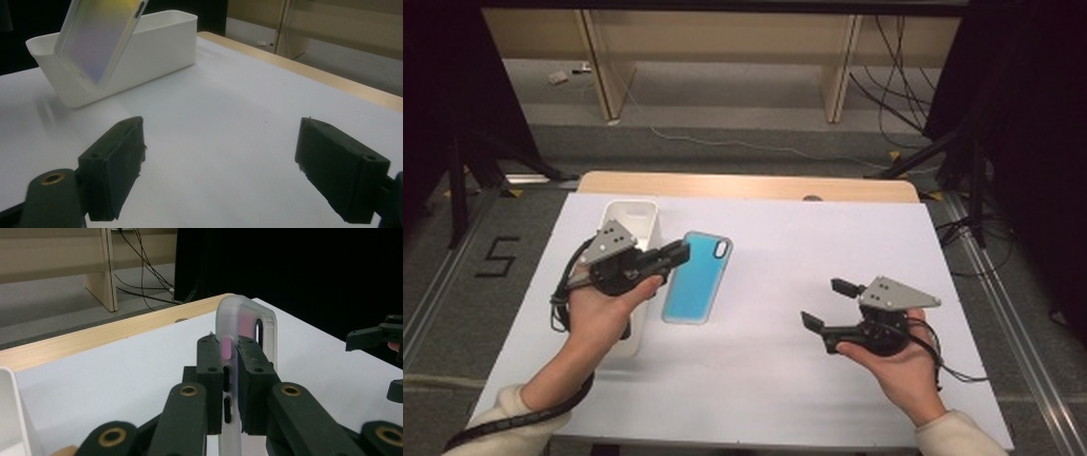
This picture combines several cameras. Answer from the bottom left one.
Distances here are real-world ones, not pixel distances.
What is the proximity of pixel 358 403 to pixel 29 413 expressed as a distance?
471mm

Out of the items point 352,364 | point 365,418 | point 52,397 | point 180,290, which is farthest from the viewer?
point 180,290

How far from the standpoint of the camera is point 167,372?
0.371 meters

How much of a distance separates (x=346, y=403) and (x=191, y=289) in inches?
53.59

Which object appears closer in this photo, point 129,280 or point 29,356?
point 29,356

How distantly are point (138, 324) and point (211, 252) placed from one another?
1.041 metres

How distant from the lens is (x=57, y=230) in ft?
4.219

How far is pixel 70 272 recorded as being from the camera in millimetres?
1456

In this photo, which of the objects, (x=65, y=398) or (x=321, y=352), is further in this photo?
(x=321, y=352)

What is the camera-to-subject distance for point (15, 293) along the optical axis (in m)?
1.847

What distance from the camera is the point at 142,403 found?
1.038ft

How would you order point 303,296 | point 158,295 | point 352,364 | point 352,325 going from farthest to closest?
point 158,295, point 303,296, point 352,325, point 352,364

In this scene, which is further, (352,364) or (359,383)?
(352,364)

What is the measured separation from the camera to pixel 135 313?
5.798 feet

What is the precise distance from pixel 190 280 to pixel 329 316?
0.896 meters

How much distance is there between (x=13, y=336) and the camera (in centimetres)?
141.7

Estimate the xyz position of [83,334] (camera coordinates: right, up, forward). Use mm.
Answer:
(-239, 16, 466)

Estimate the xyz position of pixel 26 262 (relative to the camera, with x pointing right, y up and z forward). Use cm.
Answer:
(-97.9, 44.7, 129.0)

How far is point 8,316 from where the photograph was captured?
1.571 meters

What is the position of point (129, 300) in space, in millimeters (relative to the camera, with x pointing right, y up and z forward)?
(-607, 351, 1935)

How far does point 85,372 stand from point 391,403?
0.493 metres

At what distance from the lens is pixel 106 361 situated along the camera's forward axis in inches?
14.81

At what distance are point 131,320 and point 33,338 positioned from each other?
1.259 metres
